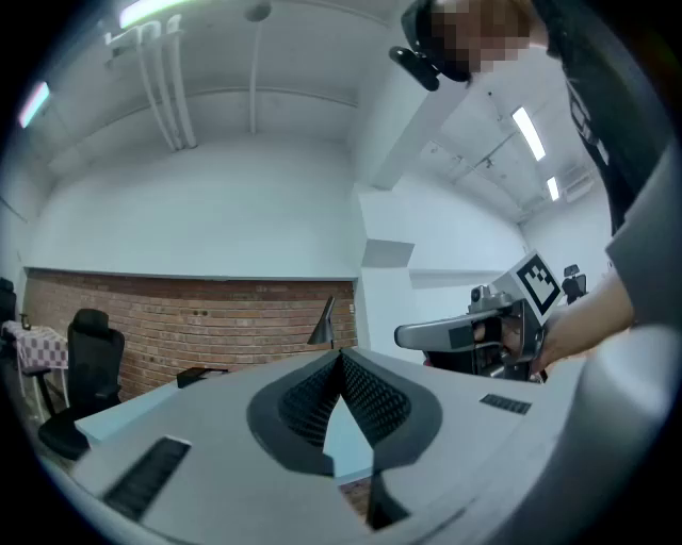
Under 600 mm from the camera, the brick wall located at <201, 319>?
no
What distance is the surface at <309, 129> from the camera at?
1454 mm
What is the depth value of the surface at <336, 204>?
1280 mm
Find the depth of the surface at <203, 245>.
850 mm
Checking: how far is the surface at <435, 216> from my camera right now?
1682 mm
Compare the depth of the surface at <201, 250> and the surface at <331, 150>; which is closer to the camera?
the surface at <201, 250>
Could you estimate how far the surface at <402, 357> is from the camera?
966 mm
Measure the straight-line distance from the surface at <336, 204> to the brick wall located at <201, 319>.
1308 mm
